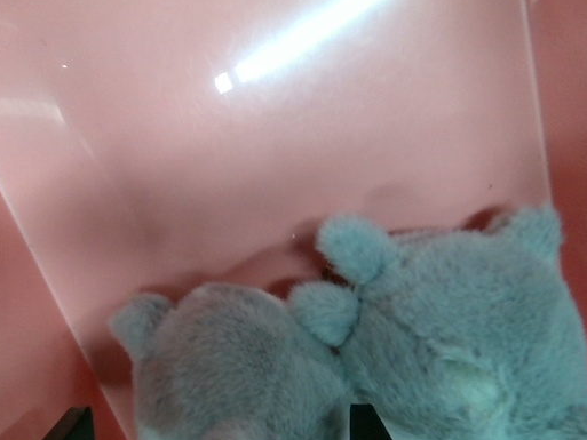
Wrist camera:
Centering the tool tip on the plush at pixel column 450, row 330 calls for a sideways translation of 71 mm right.
